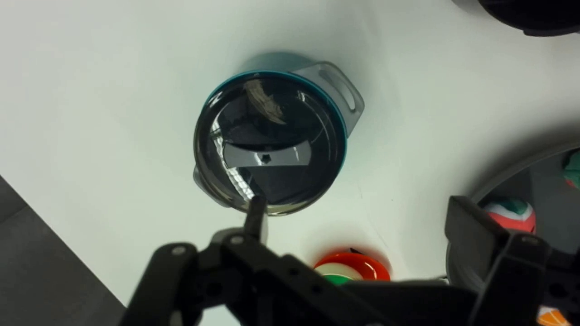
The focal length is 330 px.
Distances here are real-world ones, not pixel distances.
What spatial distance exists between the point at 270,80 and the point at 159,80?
15.2 cm

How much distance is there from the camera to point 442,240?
384mm

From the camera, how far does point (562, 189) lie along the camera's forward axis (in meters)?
0.33

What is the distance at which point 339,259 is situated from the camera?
39.2 cm

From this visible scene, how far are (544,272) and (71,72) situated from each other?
0.39 m

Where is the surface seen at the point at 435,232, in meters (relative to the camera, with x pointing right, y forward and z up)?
(0.164, 0.380, -0.079)

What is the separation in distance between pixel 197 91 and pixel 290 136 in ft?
0.44

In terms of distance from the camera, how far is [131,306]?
86 mm

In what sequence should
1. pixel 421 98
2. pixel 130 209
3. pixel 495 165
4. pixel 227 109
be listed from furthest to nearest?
pixel 130 209 → pixel 495 165 → pixel 421 98 → pixel 227 109

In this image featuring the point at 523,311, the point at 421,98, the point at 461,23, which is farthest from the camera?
the point at 421,98

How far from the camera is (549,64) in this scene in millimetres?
282

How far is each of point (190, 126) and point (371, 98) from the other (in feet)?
0.60

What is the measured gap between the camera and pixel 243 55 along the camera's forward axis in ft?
0.99

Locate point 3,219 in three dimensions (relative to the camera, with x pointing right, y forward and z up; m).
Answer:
(-0.782, 0.903, -0.151)

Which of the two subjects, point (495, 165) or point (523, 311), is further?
point (495, 165)

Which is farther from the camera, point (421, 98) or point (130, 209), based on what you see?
point (130, 209)

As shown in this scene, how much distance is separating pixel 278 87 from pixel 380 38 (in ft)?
0.38

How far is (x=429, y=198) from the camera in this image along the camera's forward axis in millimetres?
358

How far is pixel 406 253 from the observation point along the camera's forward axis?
1.307ft

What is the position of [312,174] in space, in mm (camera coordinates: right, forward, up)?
(15, 252, -8)

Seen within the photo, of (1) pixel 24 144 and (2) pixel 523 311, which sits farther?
(1) pixel 24 144

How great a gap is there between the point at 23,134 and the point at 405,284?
0.44m

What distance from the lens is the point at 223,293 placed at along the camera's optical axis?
11.6 centimetres
